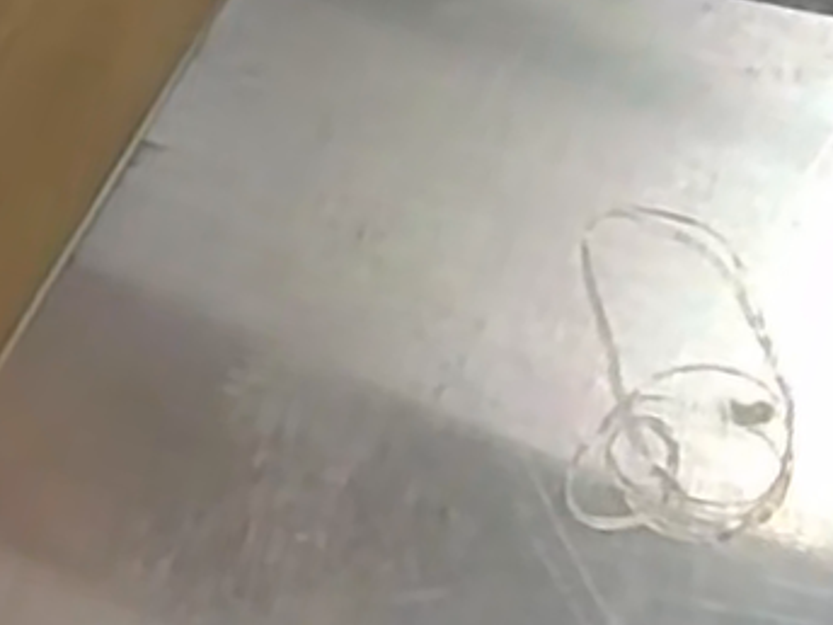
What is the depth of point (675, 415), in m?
0.32
